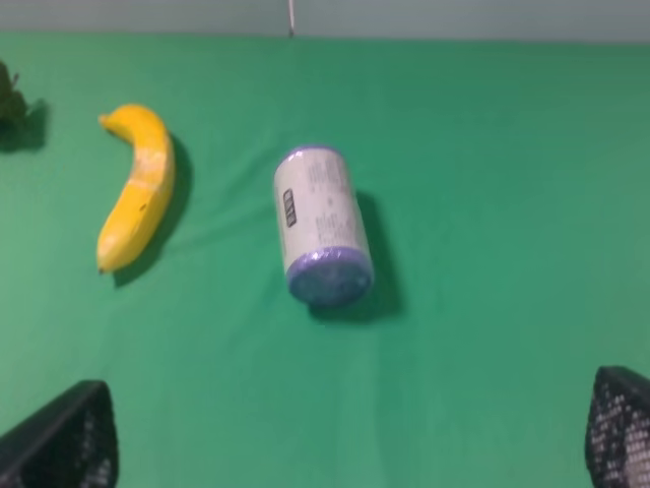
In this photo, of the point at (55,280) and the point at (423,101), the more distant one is the point at (423,101).
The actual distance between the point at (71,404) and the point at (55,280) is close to 16.4 inches.
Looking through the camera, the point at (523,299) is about 18.3 inches away.
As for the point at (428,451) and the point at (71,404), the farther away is the point at (428,451).
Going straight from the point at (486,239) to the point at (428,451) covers 7.6 inches.
